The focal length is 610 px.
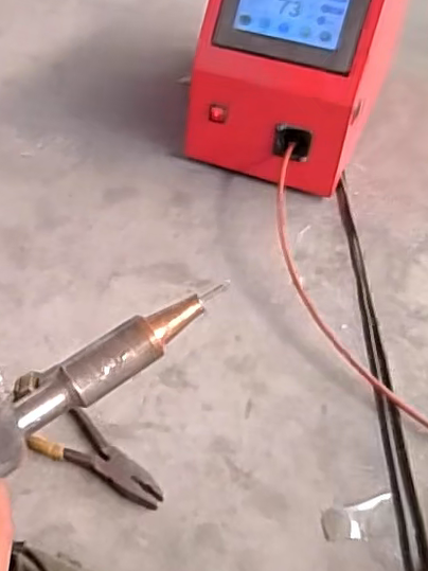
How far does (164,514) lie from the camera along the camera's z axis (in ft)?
1.934

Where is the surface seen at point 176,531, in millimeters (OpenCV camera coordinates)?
(-35, 214, 581)

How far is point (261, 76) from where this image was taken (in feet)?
2.827

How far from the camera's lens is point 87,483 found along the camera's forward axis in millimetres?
599

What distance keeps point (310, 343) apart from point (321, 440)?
0.122 m

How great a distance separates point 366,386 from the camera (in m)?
0.713

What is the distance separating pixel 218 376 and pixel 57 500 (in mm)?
209

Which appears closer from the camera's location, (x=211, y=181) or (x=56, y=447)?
(x=56, y=447)

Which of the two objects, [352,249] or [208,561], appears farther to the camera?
[352,249]

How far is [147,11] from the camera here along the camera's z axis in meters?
1.457

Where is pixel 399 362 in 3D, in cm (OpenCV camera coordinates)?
(21.8, 8.5, 74.5)

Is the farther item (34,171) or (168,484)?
(34,171)

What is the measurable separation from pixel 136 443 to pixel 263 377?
162 mm

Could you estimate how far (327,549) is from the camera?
0.585 meters

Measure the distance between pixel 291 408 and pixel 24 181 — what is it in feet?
1.773

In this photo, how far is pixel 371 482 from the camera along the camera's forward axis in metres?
0.633

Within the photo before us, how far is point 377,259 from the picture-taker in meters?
0.871

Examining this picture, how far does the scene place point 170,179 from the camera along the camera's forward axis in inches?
37.71

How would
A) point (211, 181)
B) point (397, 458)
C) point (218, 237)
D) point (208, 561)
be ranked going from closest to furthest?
point (208, 561), point (397, 458), point (218, 237), point (211, 181)

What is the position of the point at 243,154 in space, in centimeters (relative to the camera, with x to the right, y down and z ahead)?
(4.5, -20.9, 93.3)

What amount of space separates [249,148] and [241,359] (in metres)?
0.362

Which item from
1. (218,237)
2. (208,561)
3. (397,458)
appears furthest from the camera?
(218,237)

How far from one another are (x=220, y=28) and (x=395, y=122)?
44.1 centimetres
